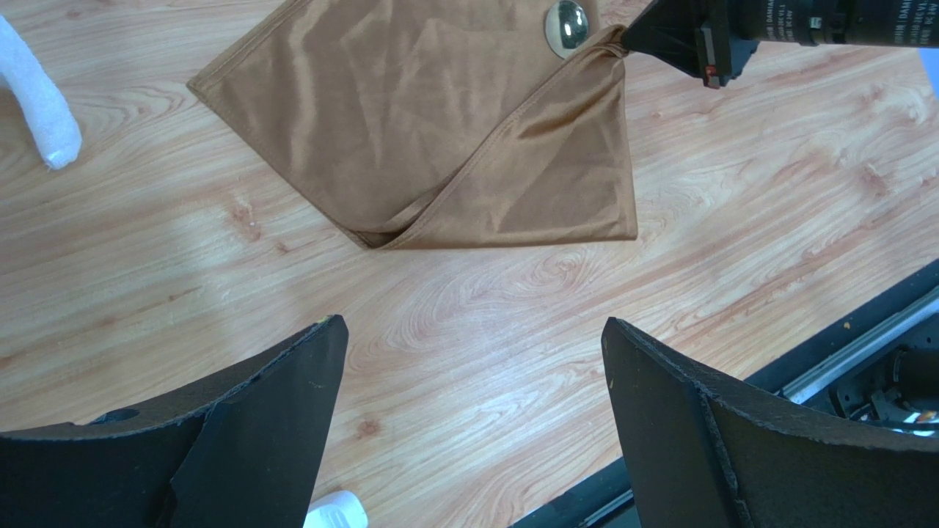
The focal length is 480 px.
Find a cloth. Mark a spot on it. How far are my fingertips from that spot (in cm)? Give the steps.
Where the fingertips would meet: at (473, 329), depth ≈ 14.9 cm
Cloth: at (408, 103), depth ≈ 37.5 cm
Ahead = object depth − fingertip depth = 37.5 − 14.9 = 22.6 cm
Right of the fingertips ≈ -5.2 cm
Down from the fingertips ≈ -14.9 cm
Distance = √(ahead² + right² + down²) = √(22.6² + (-5.2)² + (-14.9)²) = 27.6 cm
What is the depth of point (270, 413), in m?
0.095
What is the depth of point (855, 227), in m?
0.511
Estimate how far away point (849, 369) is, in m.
0.478
